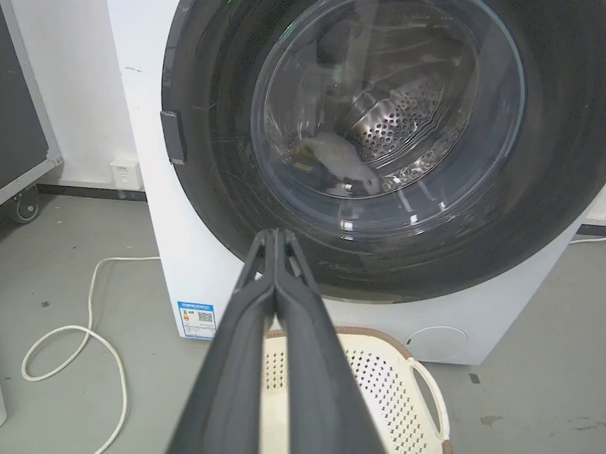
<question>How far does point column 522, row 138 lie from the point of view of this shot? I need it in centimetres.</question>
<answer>Approx. 34.8 cm.</answer>
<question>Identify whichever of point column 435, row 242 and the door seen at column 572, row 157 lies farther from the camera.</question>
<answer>Point column 435, row 242.</answer>
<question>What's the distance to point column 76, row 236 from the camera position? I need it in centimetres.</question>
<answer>Approx. 92.2 cm.</answer>
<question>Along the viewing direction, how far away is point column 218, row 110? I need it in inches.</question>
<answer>Approx. 13.6 in.</answer>
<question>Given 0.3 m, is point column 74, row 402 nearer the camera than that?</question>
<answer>Nope.</answer>
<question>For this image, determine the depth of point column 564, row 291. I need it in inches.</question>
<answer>Approx. 34.4 in.</answer>
